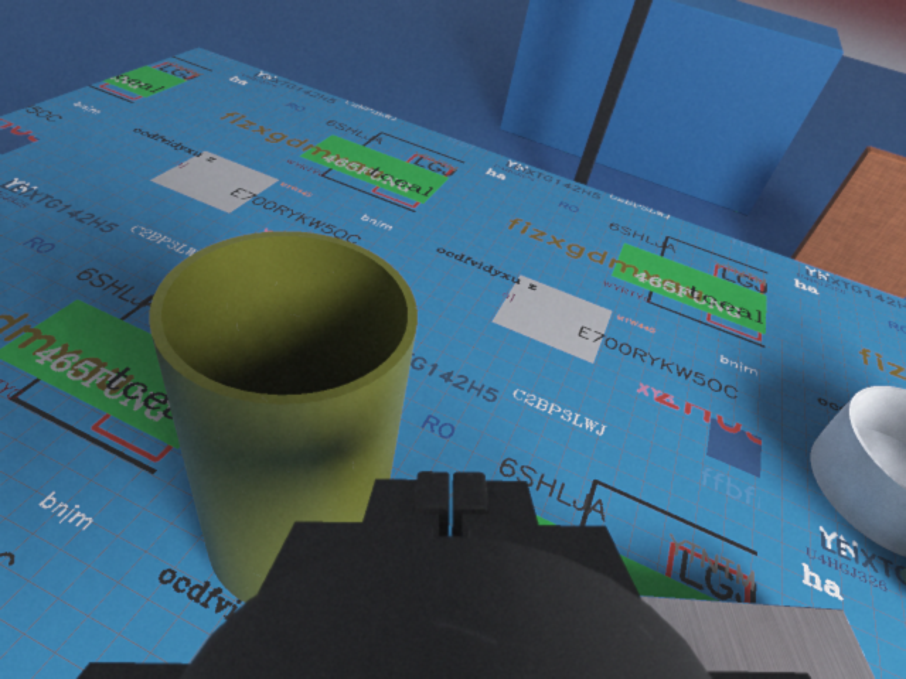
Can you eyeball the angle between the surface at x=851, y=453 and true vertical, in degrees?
about 0 deg
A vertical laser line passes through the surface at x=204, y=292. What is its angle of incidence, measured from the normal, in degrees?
about 90 deg
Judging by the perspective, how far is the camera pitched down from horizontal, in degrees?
about 43 deg
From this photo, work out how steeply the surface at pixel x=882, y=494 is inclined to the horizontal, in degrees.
about 89 deg
